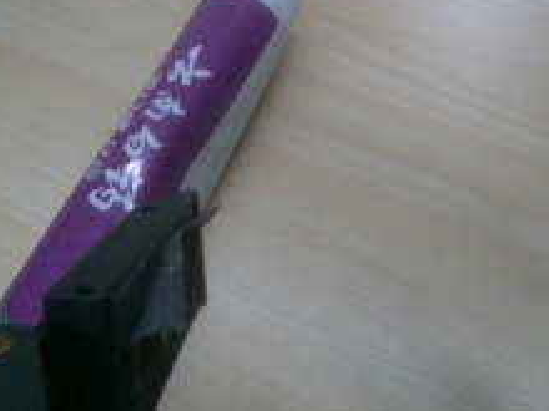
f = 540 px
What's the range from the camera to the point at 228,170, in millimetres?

169 mm

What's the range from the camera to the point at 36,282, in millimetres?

123 mm

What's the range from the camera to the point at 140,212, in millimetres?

88 mm

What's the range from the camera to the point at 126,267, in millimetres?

72 mm

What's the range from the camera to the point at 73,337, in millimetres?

67 mm

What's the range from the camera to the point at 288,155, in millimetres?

170 mm

